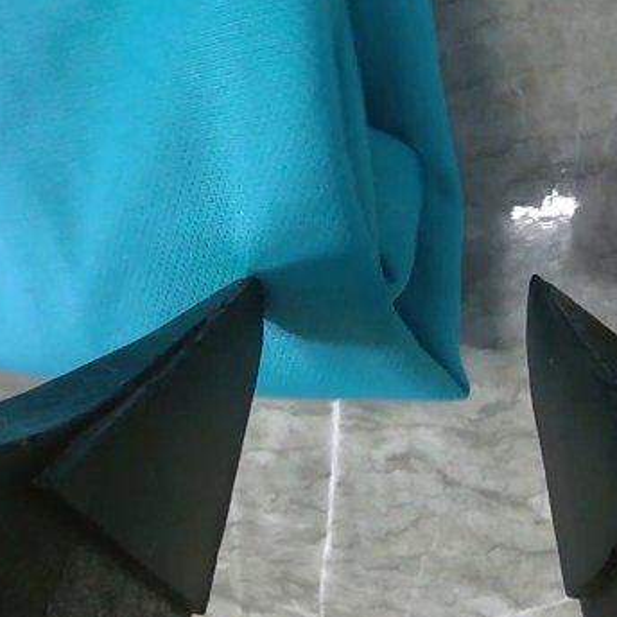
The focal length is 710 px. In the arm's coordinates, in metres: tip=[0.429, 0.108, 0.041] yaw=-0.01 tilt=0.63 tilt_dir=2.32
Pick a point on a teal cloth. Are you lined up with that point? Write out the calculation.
Teal cloth: pixel (133, 51)
Going straight down, the gripper lands at: (390, 297)
Gap right in the image ≈ -0.048 m
Gap up in the image ≈ 0.051 m
Image right, in the arm's axes = (cos(yaw), sin(yaw)) = (cos(-0.01), sin(-0.01)) = (1.000, -0.010)
Image up, in the arm's axes = (-sin(yaw), cos(yaw)) = (0.010, 1.000)
Move = gap right × image right + gap up × image up = -0.048 × (1.000, -0.010) + 0.051 × (0.010, 1.000) = (-0.047, 0.051) m
New position = tip + move = (0.429, 0.108) + (-0.047, 0.051) = (0.382, 0.159) m
Distance to move = √((-0.047)² + 0.051²) = 0.069 m
Lined up (within 0.02 m)? 0.069 ≥ 0.02, so no
